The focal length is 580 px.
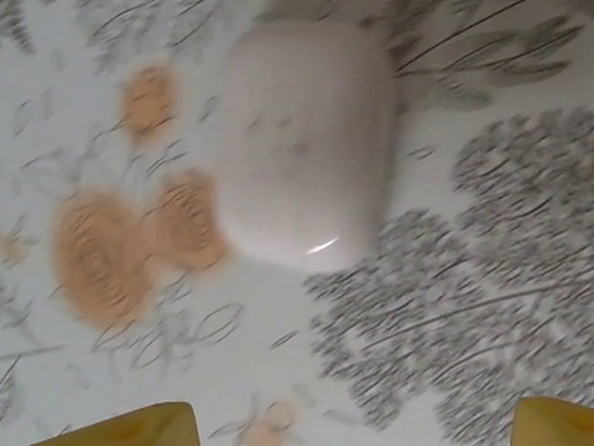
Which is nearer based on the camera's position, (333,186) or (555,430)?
(555,430)

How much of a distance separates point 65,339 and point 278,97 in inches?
5.07

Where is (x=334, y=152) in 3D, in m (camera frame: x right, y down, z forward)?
(0.009, -0.016, 0.129)

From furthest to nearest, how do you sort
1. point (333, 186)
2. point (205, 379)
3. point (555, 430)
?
point (205, 379)
point (333, 186)
point (555, 430)

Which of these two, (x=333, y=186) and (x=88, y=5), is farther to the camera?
(x=88, y=5)

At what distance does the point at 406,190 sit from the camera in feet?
0.468

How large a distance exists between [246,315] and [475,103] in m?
0.089

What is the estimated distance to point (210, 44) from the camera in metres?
0.164

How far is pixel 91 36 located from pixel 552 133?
0.461 ft

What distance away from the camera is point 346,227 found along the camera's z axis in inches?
5.28

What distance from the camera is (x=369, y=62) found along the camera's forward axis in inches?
5.01

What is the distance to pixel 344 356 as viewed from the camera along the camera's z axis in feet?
0.518

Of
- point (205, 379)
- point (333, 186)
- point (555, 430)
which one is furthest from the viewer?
point (205, 379)

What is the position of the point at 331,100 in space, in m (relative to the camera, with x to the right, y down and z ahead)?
(0.008, -0.027, 0.127)

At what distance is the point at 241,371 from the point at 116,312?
0.050 metres

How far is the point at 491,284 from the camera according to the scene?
5.36 inches

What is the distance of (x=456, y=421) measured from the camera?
0.477 feet

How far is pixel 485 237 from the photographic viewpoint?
0.135 m

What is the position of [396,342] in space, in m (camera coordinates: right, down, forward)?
(0.026, 0.031, 0.150)

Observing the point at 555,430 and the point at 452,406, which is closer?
the point at 555,430

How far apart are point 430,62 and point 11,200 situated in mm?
157

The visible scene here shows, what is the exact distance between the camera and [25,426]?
0.743ft

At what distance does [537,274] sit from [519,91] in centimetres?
4.3
